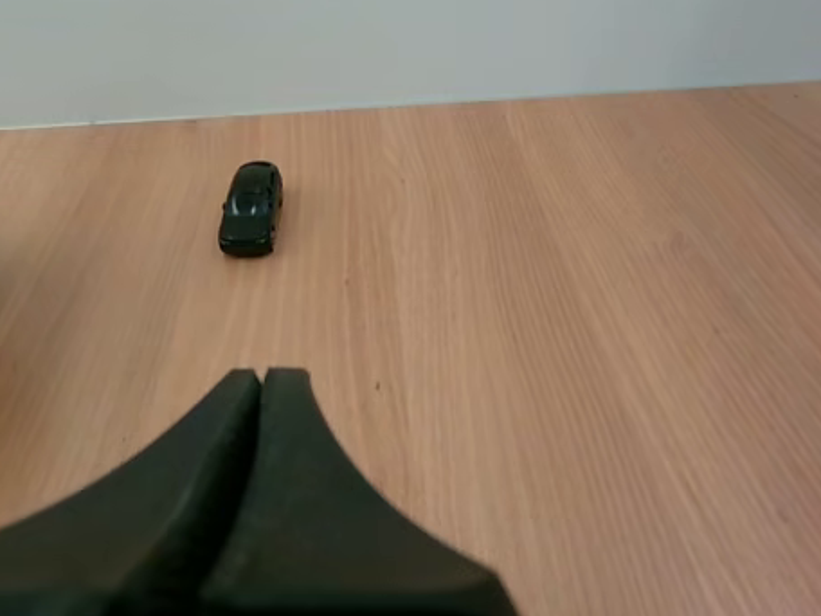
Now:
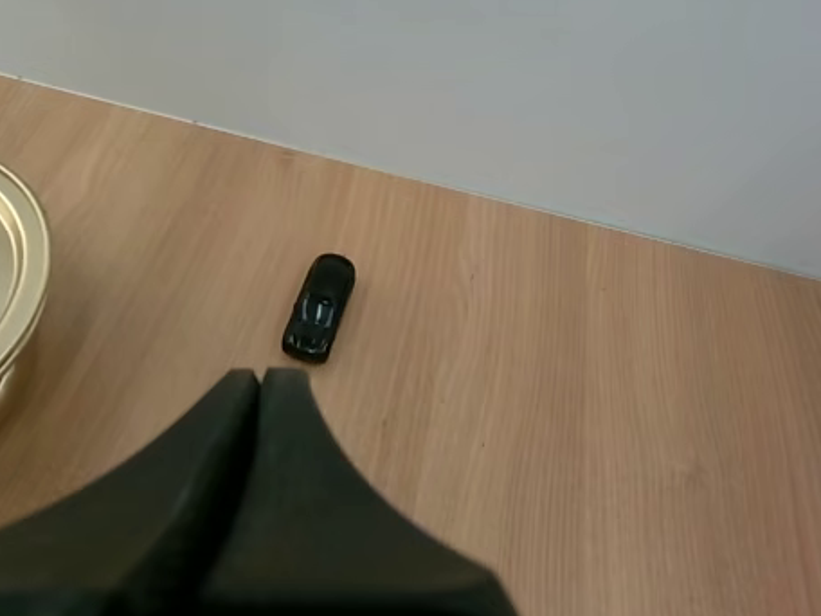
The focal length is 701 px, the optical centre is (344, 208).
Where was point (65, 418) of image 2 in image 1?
out of view
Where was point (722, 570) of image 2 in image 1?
[737, 301]
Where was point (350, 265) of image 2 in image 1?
[272, 166]
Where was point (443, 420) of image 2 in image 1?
[408, 265]
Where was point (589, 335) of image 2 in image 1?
[531, 171]
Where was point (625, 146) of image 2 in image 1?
[500, 0]
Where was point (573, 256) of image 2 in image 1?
[493, 124]
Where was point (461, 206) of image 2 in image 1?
[373, 117]
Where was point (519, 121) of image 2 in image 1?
[396, 8]
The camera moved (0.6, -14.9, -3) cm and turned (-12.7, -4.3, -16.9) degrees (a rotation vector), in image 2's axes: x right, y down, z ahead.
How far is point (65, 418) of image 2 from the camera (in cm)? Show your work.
Same point in image 1: out of view, so can't triangulate
Depth ≈ 35.1 cm
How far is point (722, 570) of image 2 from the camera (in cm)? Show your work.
Same point in image 1: (737, 301)
Lens distortion: small
With the camera's turn undone = (737, 301) rotated by (12.7, 4.3, 16.9) degrees = (776, 268)
Disparity in y = 268 - 570 = -302 px
Pixels from centre = 268 - 208 = 60 px
Depth = (focal length * move down - pixels from centre * move ahead) / disparity = (701 * (-14.9) - 60 * (-3)) / (-302) = (-10444.9 - (-180)) / (-302) = -10264.9 / (-302) = 34.0 cm
